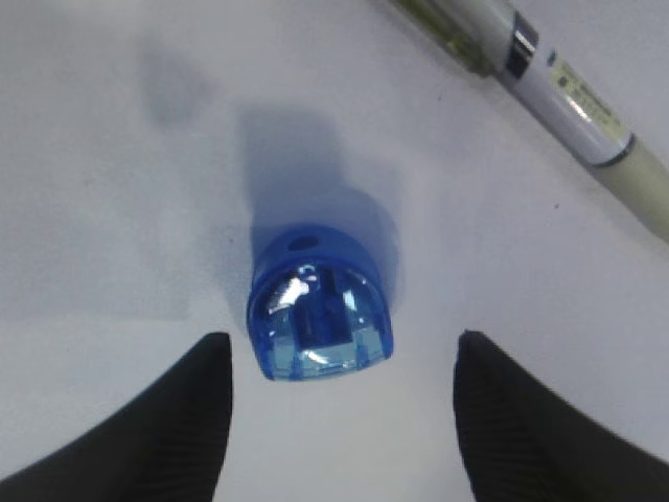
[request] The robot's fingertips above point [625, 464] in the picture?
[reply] Yep
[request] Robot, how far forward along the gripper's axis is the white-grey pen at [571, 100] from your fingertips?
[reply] 1.8cm
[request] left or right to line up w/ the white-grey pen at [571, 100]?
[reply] Right
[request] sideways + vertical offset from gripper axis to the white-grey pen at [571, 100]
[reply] 5.0cm right; 5.9cm up
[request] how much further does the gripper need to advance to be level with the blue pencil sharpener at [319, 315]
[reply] 1.0cm
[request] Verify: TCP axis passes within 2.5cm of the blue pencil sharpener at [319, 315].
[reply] Yep
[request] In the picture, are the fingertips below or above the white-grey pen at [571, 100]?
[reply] Below
